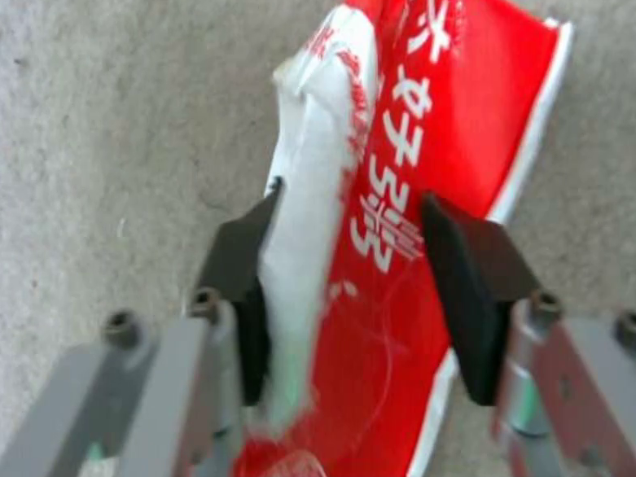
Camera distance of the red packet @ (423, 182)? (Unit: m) Close to 0.133 metres.
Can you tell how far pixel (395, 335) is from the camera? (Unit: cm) Looks like 14.4 centimetres.
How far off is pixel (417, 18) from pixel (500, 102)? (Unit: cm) Just about 3.6 centimetres.
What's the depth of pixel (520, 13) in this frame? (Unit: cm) I'd say 13.1 centimetres.
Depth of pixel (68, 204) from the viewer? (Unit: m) 0.226 metres, roughly.
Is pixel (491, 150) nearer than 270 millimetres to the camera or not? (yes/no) yes
